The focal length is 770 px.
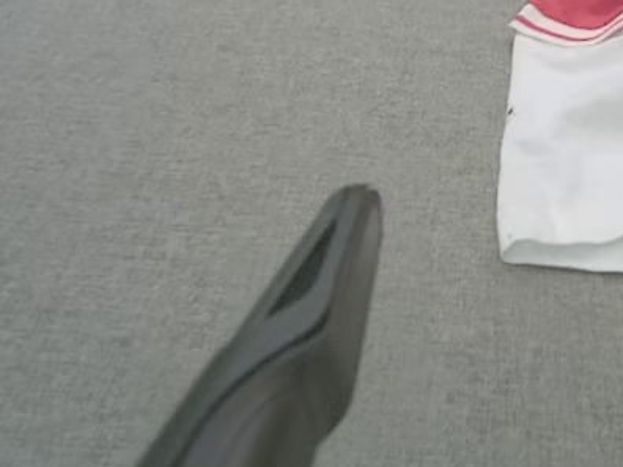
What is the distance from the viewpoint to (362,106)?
260 millimetres

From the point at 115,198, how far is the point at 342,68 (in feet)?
0.297

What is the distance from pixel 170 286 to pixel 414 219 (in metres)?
0.066

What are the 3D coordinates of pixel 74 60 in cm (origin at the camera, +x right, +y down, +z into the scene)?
(-7.9, -6.0, 28.8)

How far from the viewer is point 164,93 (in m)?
0.270

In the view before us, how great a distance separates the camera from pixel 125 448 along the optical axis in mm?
184

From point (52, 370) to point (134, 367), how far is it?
1.7 centimetres

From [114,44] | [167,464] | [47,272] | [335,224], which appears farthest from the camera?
[114,44]

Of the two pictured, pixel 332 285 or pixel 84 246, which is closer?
pixel 332 285

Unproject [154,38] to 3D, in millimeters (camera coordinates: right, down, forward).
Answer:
(-55, -71, 296)

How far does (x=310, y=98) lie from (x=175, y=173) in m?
0.053

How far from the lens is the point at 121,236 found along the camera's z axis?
224 mm

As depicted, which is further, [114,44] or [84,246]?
[114,44]

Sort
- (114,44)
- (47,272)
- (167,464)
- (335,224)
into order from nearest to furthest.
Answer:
(167,464)
(335,224)
(47,272)
(114,44)

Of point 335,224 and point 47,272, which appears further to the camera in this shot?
point 47,272

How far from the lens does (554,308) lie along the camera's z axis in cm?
19.7

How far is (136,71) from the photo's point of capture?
0.920 feet

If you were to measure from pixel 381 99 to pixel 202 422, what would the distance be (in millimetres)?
201

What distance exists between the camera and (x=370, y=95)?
266mm

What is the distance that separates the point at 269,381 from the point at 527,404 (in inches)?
4.70

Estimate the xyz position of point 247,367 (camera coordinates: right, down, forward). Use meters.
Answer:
(-0.006, 0.013, 0.079)

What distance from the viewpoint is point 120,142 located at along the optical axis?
0.252 metres

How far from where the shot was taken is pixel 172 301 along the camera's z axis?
20.8cm
